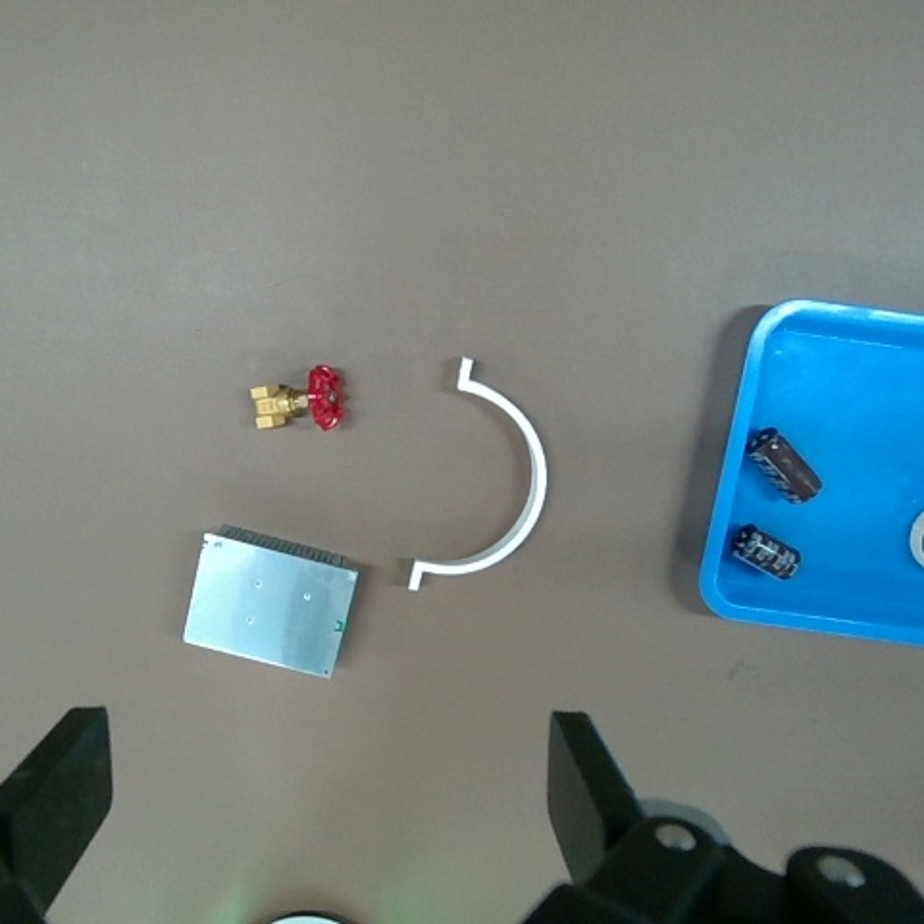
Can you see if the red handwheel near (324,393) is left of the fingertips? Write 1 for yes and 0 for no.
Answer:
1
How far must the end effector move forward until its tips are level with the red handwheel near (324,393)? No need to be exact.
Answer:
0.43m.
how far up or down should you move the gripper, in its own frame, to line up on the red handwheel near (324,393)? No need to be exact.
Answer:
0.08m up.
